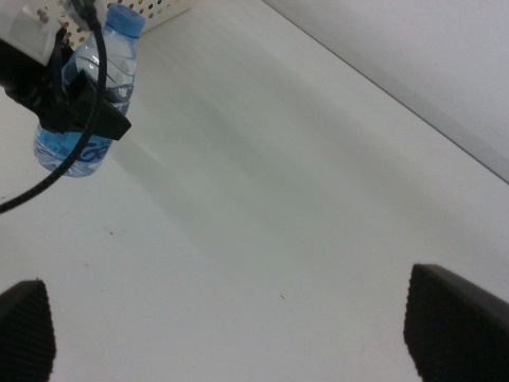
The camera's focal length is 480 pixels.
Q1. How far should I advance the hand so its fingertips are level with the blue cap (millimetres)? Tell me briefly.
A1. 319 millimeters forward.

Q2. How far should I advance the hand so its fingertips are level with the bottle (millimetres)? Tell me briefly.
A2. 313 millimeters forward.

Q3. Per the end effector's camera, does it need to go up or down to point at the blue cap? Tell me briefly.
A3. Should be up.

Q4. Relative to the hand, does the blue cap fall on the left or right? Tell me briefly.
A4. Left!

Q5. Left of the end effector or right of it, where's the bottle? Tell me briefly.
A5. Should be left.

